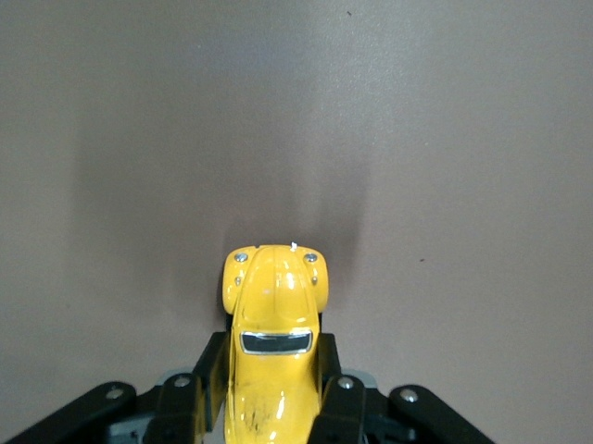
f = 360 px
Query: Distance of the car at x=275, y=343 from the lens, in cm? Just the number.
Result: 13.7
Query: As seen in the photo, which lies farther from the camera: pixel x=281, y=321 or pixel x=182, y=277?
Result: pixel x=182, y=277
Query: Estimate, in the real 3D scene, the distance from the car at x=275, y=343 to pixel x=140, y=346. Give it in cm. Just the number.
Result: 7.4
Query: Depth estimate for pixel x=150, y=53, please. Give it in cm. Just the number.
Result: 16.3
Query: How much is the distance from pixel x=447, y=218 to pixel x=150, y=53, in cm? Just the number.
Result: 16.1
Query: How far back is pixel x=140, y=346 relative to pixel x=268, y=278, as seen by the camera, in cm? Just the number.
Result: 2.6
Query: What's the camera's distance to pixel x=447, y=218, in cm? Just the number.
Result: 17.7
